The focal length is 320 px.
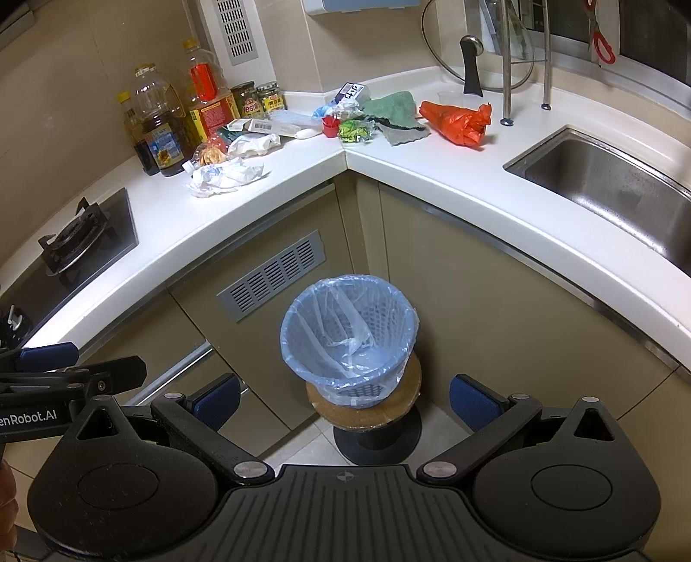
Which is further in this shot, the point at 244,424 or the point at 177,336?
the point at 244,424

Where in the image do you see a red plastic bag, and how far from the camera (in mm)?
(458, 122), 455 mm

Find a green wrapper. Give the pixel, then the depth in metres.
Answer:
[355,131], 0.526 metres

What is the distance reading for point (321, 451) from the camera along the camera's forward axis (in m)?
1.03

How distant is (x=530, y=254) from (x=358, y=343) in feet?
1.58

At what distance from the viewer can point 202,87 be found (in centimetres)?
56.6

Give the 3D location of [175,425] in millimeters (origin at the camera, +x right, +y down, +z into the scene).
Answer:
(-42, 32, 69)

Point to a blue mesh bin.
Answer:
(349,342)

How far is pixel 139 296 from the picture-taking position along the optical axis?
0.43 meters

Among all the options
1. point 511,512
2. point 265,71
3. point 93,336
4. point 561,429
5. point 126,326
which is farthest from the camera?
point 265,71

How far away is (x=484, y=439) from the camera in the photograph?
0.07 m

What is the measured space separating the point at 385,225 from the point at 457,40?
2.267ft

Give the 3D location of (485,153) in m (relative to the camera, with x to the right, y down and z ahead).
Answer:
(0.241, -0.245, 0.465)

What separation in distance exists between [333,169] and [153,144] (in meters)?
0.43

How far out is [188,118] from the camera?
0.62 metres

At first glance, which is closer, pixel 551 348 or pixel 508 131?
pixel 551 348

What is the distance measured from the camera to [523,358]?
0.49m

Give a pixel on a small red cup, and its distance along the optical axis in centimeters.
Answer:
(331, 126), 56.6 centimeters

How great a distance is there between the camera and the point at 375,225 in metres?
0.65

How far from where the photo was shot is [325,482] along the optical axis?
2.11 inches

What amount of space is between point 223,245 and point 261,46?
636 millimetres
